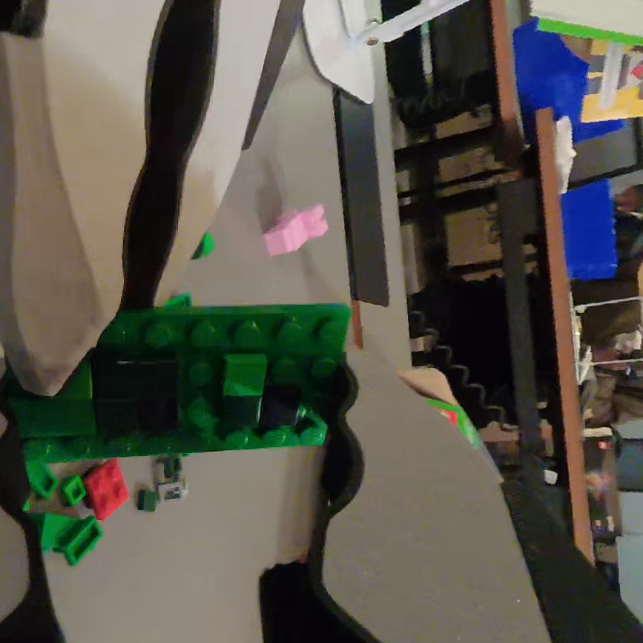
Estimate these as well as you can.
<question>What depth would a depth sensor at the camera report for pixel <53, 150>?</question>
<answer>0.074 m</answer>
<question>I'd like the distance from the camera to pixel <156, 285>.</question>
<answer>0.107 m</answer>
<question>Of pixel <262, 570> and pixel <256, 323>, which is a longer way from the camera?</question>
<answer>Pixel <262, 570></answer>
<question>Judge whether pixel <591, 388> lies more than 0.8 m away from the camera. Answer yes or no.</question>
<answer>Yes</answer>
